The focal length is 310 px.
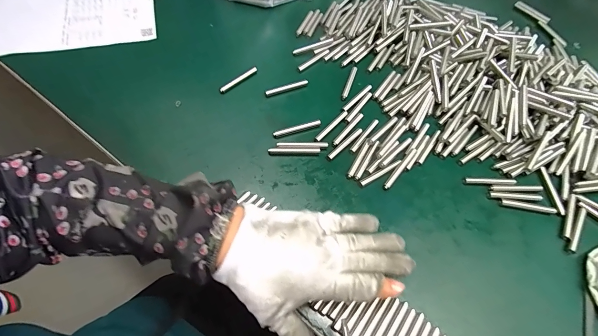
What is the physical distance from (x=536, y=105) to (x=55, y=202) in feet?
1.66

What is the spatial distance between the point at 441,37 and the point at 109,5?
491mm

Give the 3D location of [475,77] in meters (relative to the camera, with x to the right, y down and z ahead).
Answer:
(0.233, -0.120, 0.408)

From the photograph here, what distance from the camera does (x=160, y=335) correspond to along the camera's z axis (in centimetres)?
36.5

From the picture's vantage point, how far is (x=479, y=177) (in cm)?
35.0

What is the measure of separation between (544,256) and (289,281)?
267mm

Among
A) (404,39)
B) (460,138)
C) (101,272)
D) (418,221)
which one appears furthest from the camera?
(101,272)

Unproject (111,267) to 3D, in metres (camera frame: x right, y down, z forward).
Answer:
(-0.634, 0.336, 1.045)

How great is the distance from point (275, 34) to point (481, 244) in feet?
1.31

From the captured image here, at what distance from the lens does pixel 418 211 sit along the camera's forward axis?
0.33 m

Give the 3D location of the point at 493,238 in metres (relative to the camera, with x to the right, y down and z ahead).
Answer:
(0.200, 0.073, 0.318)

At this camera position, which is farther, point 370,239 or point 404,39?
point 404,39

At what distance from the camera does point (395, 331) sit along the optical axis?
0.872 ft

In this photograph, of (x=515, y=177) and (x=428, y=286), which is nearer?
(x=428, y=286)

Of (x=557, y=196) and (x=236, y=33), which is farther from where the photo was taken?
(x=236, y=33)

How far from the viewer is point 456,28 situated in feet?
1.44

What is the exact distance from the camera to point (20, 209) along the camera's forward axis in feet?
0.70

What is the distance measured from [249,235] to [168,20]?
0.39 m

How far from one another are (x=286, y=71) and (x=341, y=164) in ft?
0.53

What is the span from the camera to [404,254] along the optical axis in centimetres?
27.5

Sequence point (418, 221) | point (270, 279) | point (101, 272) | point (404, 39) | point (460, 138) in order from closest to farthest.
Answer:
point (270, 279) < point (418, 221) < point (460, 138) < point (404, 39) < point (101, 272)

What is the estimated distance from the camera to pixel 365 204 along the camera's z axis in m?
0.33

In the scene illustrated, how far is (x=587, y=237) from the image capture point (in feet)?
1.06
